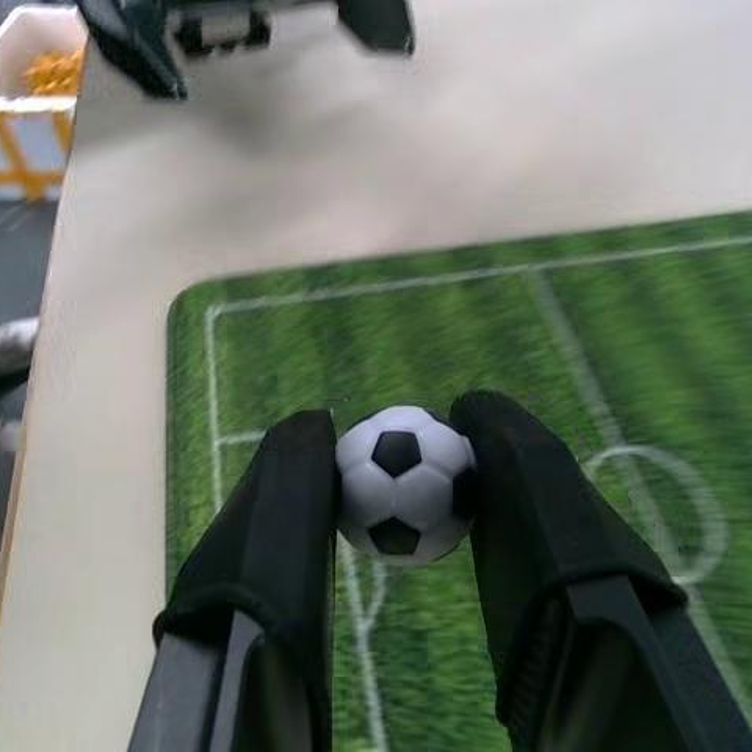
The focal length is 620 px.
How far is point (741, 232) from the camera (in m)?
0.198
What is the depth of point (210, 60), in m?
0.274
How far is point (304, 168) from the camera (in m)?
0.227
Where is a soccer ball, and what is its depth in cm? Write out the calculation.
Position in the image: (406, 466)
Endpoints: (406, 406), (406, 564)
Size in pixels = 564 − 406 = 158 px
Real size ≈ 2.1 cm
Depth = focal length × real size / size in pixels = 620 × 2.1 / 158 = 8.2 cm
